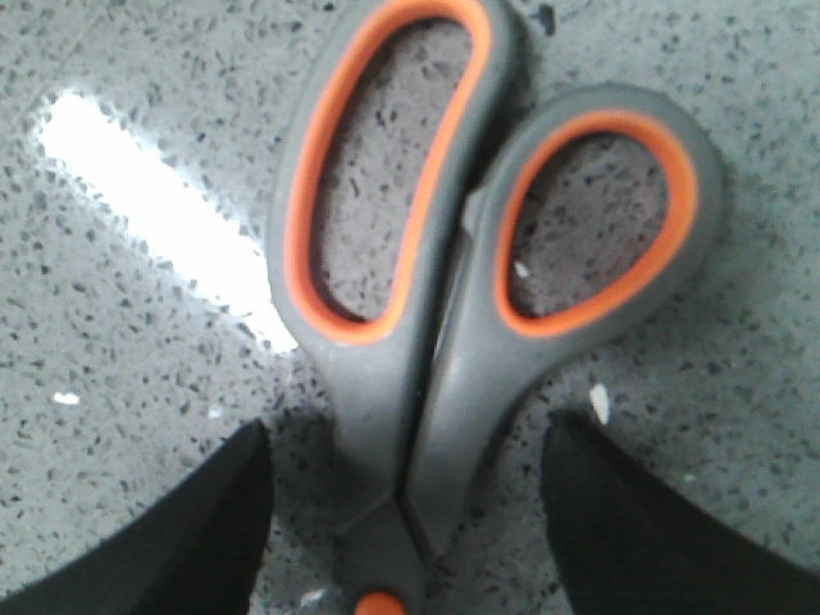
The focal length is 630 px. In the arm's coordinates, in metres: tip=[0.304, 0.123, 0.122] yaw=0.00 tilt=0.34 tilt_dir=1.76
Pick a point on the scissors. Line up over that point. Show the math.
Scissors: at (426, 385)
Spot straight below the gripper: (419, 460)
Offset right in the image ~ 0.002 m
Offset up in the image ~ 0.014 m
Image right, in the arm's axes = (cos(yaw), sin(yaw)) = (cos(0.00), sin(0.00)) = (1.000, 0.000)
Image up, in the arm's axes = (-sin(yaw), cos(yaw)) = (0.000, 1.000)
Move = offset right * image right + offset up * image up = 0.002 * (1.000, 0.000) + 0.014 * (0.000, 1.000) = (0.002, 0.014) m
Goal = tip + move = (0.304, 0.123) + (0.002, 0.014) = (0.306, 0.137) m
Distance to move = sqrt(0.002**2 + 0.014**2) = 0.014 m
Already lined up (within 0.02 m)? 0.014 < 0.02, so yes
